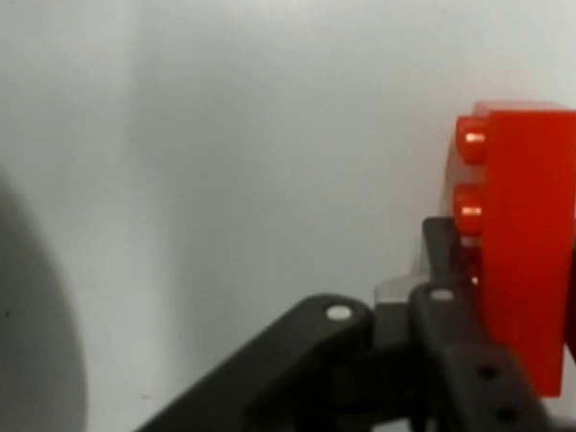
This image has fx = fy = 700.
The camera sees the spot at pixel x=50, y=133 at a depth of 0.18 m.
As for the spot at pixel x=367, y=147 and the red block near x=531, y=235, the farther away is the spot at pixel x=367, y=147.
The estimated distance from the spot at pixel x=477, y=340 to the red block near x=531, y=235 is 0.05 m.
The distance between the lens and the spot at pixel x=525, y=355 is 0.15 m.
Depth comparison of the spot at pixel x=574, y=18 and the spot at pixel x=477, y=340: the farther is the spot at pixel x=574, y=18.
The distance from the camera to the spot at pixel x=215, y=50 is 0.17 m.
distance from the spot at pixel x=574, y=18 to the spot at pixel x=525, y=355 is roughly 0.08 m
